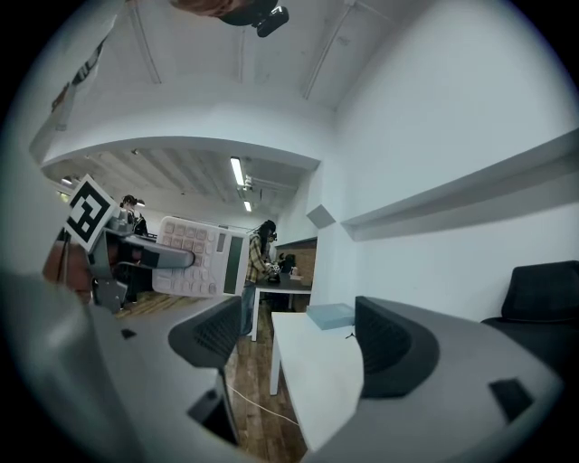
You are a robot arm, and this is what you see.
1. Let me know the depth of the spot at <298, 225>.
2.66 m.
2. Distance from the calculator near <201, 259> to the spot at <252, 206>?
5.11 m.
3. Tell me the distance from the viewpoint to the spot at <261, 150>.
1.26 m.
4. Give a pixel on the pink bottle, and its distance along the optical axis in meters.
Pink bottle not found.
